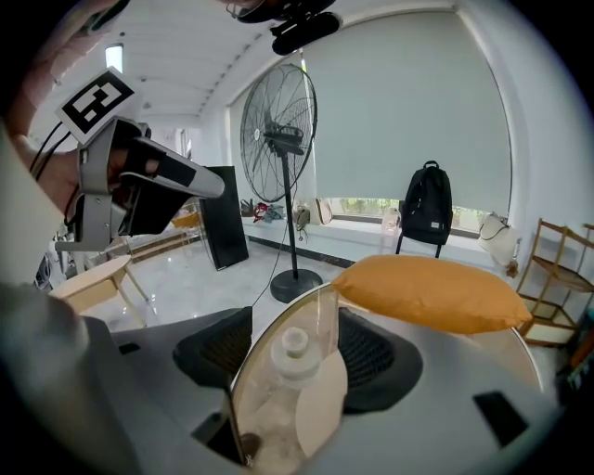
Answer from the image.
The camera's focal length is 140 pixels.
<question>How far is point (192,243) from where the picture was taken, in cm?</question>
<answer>224.8</answer>
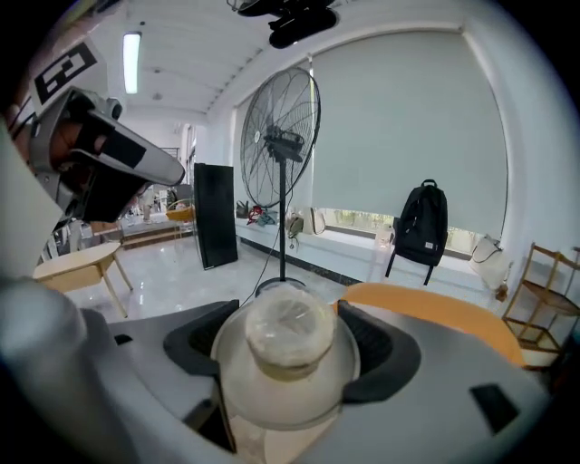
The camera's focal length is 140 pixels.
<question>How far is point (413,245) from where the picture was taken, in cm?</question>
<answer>66.9</answer>
